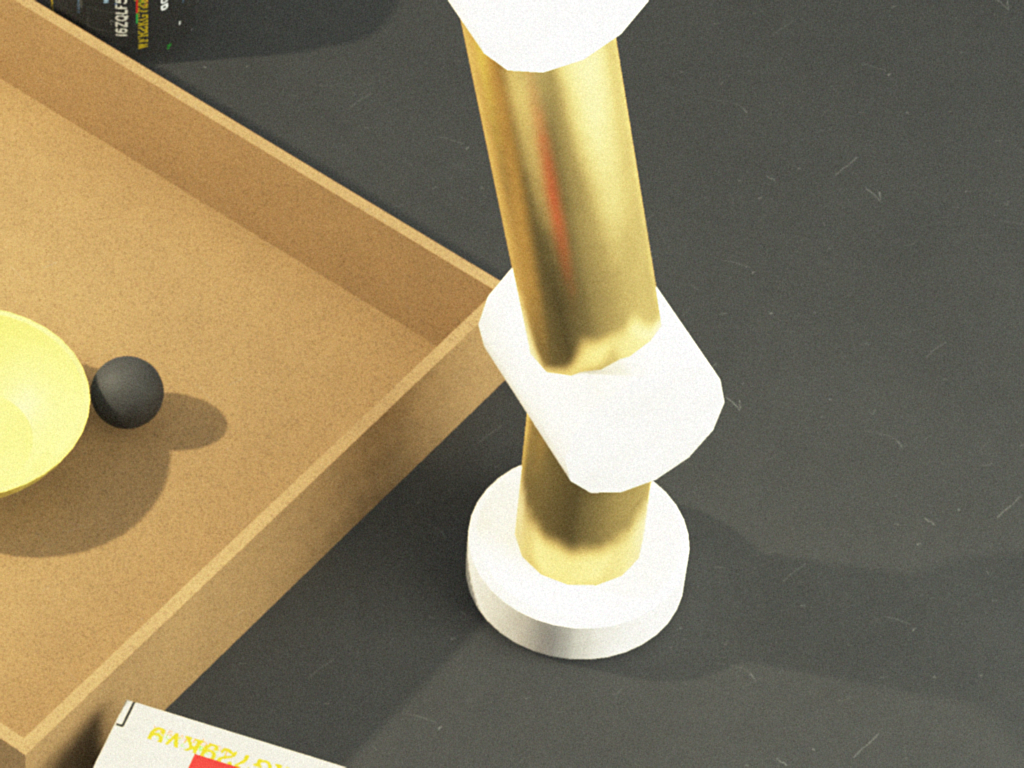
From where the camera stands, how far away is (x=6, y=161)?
2412 mm

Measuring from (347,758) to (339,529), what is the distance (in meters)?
0.143

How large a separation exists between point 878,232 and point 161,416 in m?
0.436

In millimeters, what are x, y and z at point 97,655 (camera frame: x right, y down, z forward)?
(-216, 141, 2187)

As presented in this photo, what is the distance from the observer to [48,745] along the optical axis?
6.801ft

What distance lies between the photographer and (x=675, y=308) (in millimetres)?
2375

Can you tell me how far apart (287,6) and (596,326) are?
1.805 ft

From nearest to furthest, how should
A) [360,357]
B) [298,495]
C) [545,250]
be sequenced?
[545,250] → [298,495] → [360,357]

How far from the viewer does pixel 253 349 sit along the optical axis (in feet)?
7.648

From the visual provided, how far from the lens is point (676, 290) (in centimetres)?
238.4

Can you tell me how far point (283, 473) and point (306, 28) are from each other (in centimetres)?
34.6

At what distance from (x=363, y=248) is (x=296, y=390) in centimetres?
8.8

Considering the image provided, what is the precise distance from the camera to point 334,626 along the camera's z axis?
2213 millimetres

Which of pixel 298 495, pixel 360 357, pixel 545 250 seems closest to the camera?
pixel 545 250

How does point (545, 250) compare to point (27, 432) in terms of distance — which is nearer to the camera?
point (545, 250)

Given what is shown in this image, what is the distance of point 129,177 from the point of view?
241.0 centimetres

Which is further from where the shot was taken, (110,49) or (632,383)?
(110,49)

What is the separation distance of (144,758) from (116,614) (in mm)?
150

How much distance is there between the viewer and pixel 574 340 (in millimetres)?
2041

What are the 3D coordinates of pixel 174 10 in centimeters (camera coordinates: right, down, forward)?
(-19.7, -21.8, 245.6)

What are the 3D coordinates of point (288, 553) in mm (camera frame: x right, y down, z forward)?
(-117, 89, 2202)

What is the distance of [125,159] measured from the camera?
2.419m
